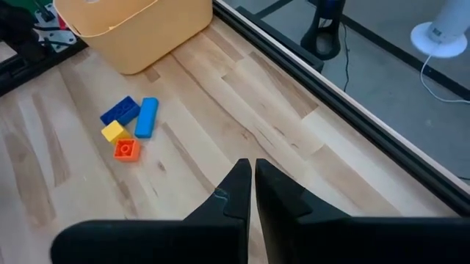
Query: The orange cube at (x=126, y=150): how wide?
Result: 3.9 cm.
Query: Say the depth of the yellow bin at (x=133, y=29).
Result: 39.7 cm.
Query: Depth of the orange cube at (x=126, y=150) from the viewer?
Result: 39.1 cm.
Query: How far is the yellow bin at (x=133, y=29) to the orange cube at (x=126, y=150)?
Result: 20.2 cm.
